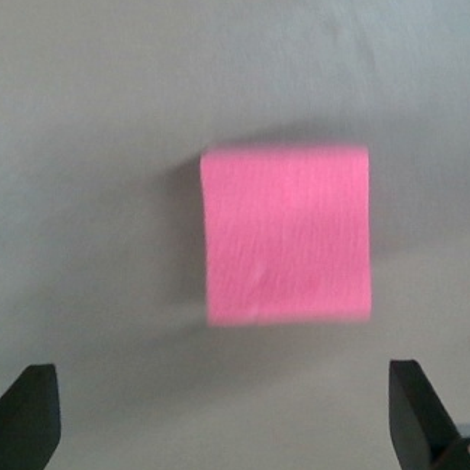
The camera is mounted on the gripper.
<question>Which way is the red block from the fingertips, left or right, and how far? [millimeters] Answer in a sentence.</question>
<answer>That's 20 mm right.</answer>
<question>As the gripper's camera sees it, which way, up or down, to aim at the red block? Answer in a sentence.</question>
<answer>Nudge it up.</answer>
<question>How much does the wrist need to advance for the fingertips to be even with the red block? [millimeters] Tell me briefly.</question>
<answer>39 mm forward.</answer>
